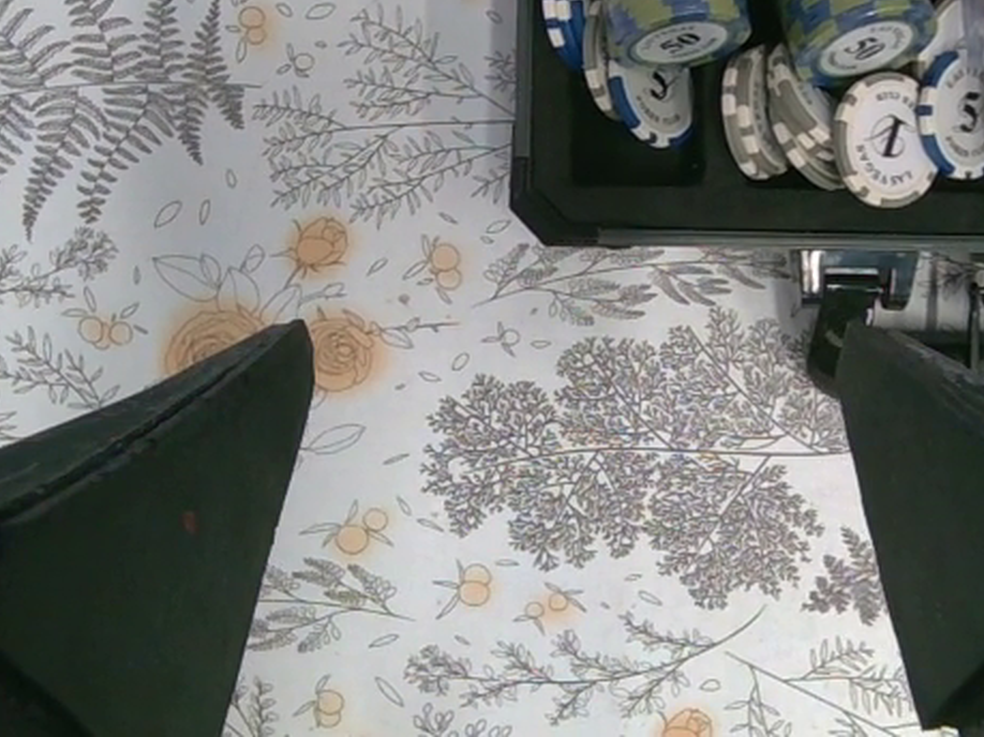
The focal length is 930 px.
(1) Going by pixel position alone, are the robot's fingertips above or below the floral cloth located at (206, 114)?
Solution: The robot's fingertips appear below the floral cloth located at (206, 114) in the picture.
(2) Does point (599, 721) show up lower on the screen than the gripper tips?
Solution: Yes.
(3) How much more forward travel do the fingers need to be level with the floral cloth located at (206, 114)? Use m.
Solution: About 0.161 meters.
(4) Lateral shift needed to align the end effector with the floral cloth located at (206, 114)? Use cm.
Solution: 13.6 centimeters to the left to line up with the floral cloth located at (206, 114).
